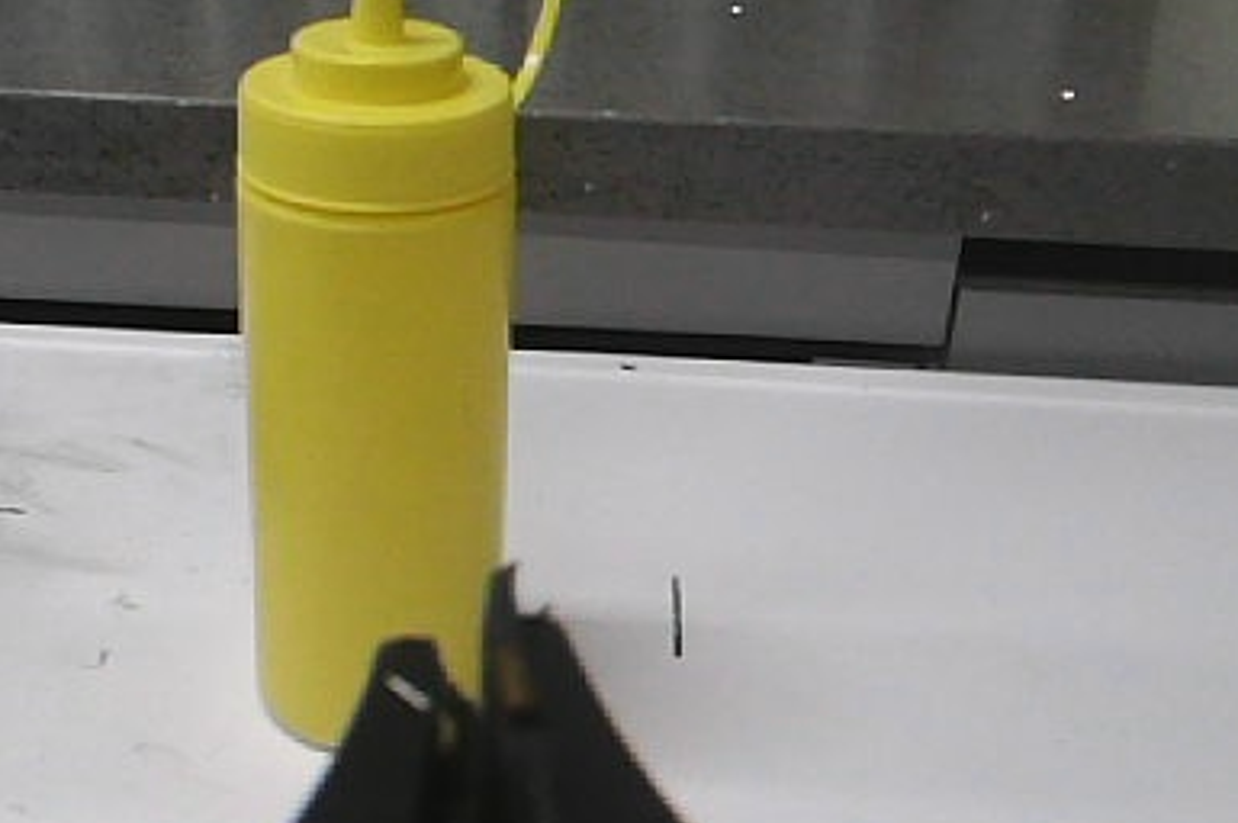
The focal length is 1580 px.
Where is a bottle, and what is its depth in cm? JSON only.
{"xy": [374, 155], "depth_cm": 31.7}
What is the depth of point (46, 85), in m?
0.581
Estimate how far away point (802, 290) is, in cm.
59.0
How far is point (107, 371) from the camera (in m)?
0.579
